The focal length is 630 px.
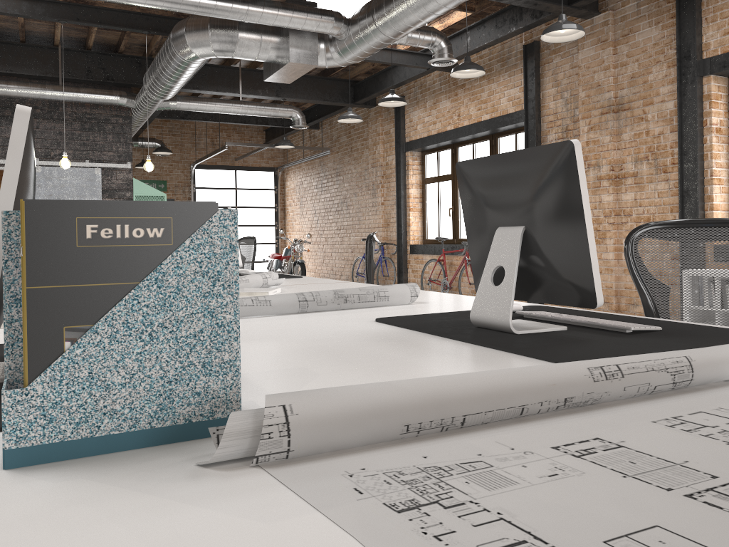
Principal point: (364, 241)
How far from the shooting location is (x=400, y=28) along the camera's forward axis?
5991 millimetres

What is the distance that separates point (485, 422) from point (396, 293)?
5.10 ft

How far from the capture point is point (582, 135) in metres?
7.49

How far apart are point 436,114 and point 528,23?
113 inches

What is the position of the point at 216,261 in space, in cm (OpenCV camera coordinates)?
(-20, 3, 83)

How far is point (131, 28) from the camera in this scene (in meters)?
7.55

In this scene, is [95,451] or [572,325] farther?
[572,325]

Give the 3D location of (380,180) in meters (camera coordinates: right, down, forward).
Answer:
(0.30, -1.15, 11.93)

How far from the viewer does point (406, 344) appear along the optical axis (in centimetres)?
153

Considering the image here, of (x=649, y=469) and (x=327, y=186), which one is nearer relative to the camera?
(x=649, y=469)

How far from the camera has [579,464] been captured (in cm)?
71

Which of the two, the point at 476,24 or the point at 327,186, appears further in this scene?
the point at 327,186

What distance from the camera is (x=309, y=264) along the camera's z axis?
15306mm

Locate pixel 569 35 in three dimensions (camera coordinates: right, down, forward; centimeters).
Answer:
(176, -177, 542)

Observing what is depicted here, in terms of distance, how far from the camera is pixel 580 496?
619 millimetres

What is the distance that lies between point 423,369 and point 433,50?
6379 millimetres

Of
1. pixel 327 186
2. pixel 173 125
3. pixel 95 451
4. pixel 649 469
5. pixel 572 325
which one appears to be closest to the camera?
pixel 649 469

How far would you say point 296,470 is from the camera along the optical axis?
70cm

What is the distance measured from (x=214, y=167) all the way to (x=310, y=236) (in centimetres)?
396

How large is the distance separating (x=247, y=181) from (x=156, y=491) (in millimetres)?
16101

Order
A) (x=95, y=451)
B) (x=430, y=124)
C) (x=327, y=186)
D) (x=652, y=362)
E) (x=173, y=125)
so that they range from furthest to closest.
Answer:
1. (x=173, y=125)
2. (x=327, y=186)
3. (x=430, y=124)
4. (x=652, y=362)
5. (x=95, y=451)

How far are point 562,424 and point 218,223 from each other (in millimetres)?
536

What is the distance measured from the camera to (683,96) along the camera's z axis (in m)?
6.31
